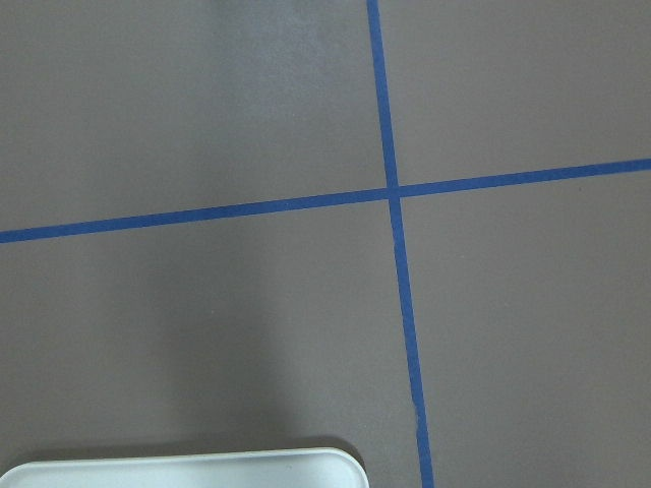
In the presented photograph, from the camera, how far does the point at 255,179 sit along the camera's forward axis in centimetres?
39.3

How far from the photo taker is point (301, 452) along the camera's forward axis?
381mm

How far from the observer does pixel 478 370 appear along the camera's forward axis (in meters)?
0.39

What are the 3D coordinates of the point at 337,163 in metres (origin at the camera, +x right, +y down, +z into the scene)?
(0.010, -0.067, 0.394)

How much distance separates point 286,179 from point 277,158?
0.02 m

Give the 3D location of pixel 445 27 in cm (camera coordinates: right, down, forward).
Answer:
(10.1, -18.2, 39.8)

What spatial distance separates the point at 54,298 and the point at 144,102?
0.18 m

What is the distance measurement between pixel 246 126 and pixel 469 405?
0.30 m

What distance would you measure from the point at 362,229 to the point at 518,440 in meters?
0.22

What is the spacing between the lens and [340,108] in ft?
1.30

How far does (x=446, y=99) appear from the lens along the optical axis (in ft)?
1.30

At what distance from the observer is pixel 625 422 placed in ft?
1.28

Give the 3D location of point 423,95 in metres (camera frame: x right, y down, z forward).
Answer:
(0.083, -0.124, 0.396)

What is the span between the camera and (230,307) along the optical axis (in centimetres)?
39.1

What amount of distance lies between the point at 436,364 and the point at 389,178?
16.1cm

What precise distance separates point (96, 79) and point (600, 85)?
1.402 feet

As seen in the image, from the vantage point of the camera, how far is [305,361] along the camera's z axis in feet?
1.28

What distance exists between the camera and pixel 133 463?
1.252ft
